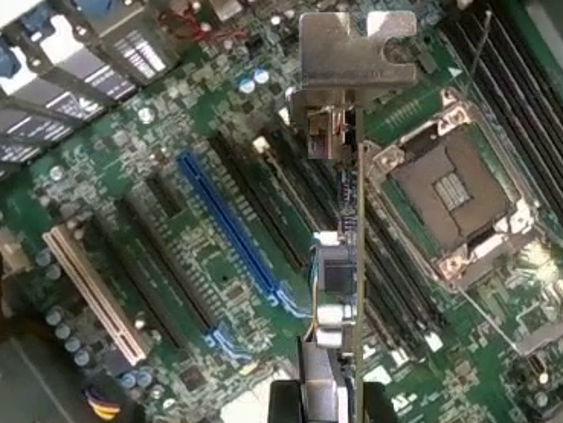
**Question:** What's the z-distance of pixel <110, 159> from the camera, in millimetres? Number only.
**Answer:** 332

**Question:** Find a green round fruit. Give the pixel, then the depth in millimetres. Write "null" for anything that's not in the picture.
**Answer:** null

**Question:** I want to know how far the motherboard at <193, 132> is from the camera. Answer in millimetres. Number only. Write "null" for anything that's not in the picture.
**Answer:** 333

